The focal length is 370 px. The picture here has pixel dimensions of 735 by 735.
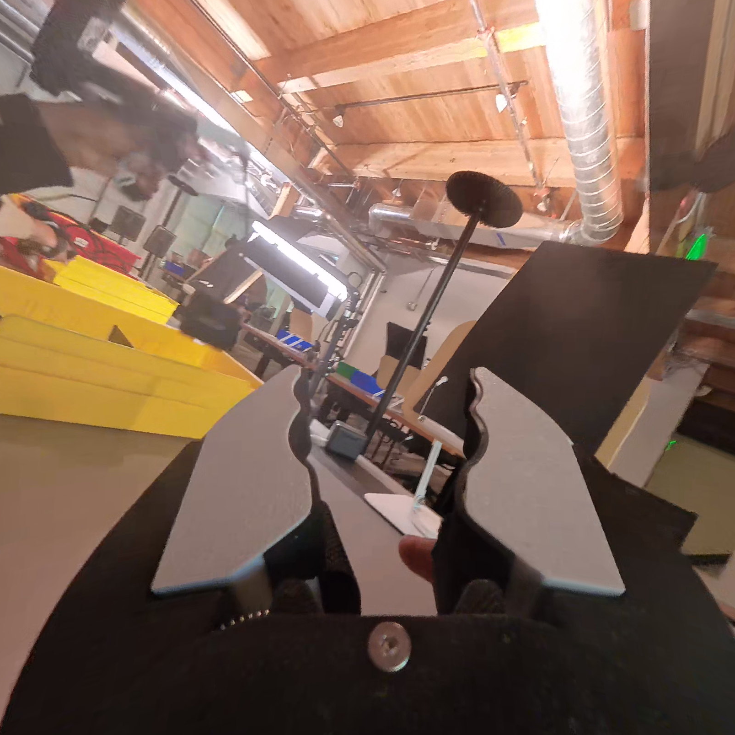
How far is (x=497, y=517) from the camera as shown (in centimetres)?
6.9

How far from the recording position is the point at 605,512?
0.228 ft

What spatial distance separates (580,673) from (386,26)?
4.136 m

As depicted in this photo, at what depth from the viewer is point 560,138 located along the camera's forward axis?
3283mm

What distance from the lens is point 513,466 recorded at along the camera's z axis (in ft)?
0.267

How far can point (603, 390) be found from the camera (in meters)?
0.509

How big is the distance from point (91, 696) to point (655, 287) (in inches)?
28.85

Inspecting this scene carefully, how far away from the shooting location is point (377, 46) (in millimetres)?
3135

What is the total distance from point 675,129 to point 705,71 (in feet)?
1.026

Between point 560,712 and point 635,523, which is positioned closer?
point 560,712

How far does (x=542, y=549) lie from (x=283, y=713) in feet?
0.155

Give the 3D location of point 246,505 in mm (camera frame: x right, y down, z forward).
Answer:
(-24, 28, 74)

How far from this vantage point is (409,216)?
4438 millimetres

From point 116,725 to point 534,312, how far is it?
70.2 cm

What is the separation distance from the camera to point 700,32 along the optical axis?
1607 mm

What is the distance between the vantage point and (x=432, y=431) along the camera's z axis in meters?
0.601

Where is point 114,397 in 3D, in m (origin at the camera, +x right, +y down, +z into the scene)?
(-0.279, 0.035, 0.426)

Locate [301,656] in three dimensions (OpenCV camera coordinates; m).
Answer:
(-0.009, 0.038, 0.047)

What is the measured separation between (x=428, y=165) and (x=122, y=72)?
437.8cm
